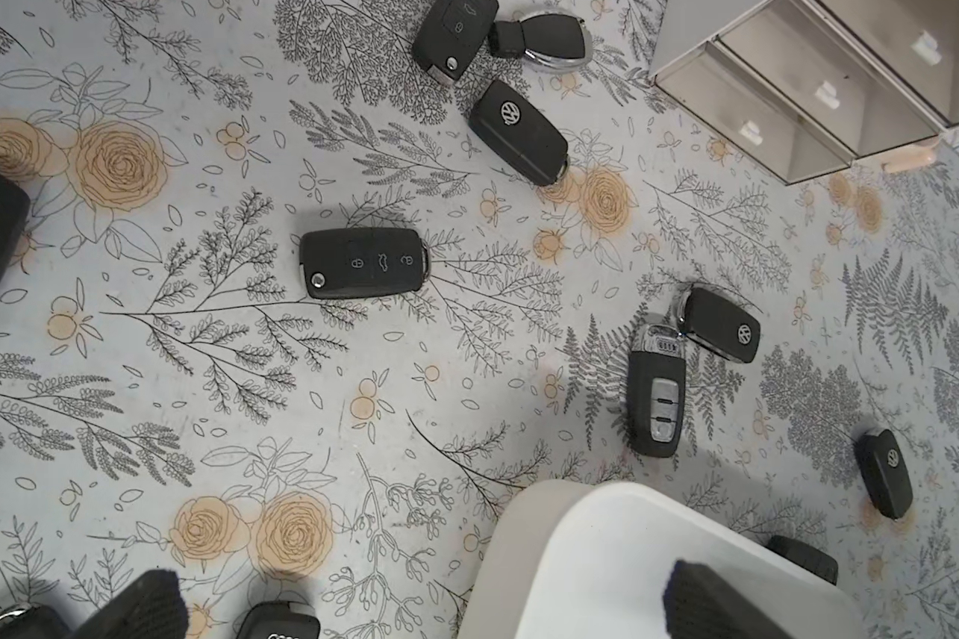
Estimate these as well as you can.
Work out how far left or right the black car key at (360, 263) is from the claw. (Unit: centimetres)
Answer:
2.8 cm left.
Does the hand's line of travel pass the Audi-badged key at (509, 123) at a distance of 4.5 cm or less?
Answer:
Nope.
The Audi-badged key at (509, 123): still ahead of the fingertips after they advance 10 cm in the direction they face?
Answer:
Yep.
How far must I push the gripper forward so the fingertips line up with the black car key at (360, 263) (centimetres)?
Answer:
Around 17.0 cm.
